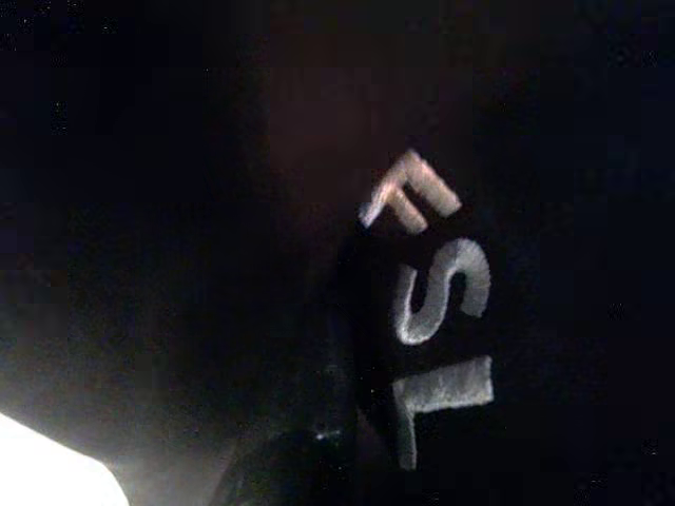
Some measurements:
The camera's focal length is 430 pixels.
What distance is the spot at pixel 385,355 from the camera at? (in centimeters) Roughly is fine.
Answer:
around 8 centimeters
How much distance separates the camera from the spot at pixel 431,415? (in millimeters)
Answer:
around 73 millimeters
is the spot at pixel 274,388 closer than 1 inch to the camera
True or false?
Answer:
false
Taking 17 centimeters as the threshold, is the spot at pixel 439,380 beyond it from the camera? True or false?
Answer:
false
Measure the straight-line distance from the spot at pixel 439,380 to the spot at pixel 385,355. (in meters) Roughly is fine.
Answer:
around 0.01 meters
